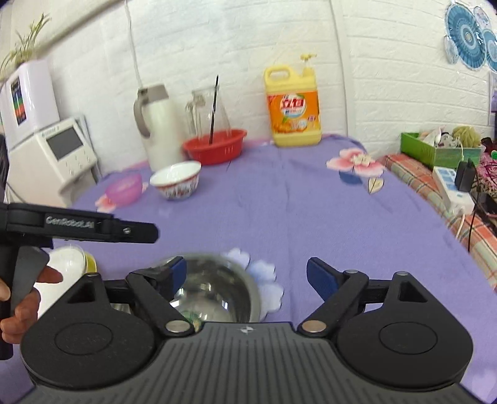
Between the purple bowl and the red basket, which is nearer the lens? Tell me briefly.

I'd say the purple bowl.

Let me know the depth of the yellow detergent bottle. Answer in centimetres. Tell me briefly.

Around 56.4 cm.

